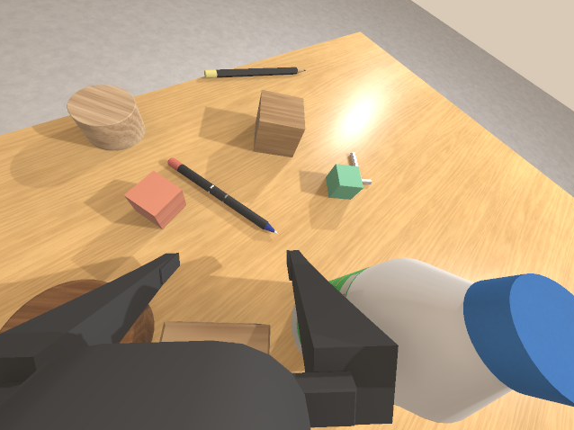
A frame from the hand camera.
What lateral correction lines the TCP up with the bottle?
=> Right: 8.5 cm
Give the up/down error between the gripper's forward axis and the cube at (344, 182), measured in the wrist camera view.
=> Up: 4.7 cm
Camera view: the block at (156, 199) left or right of the gripper?
=> Left
Gripper needs to go left or right to reach the cube at (344, 182)?
=> Right
Which one is the hand closer to, the pen at (220, 195) or the pencil at (251, 72)?
=> The pen
Is pixel (165, 120) positioned less than 24 cm from the arm's fingertips? Return a boolean.
=> True
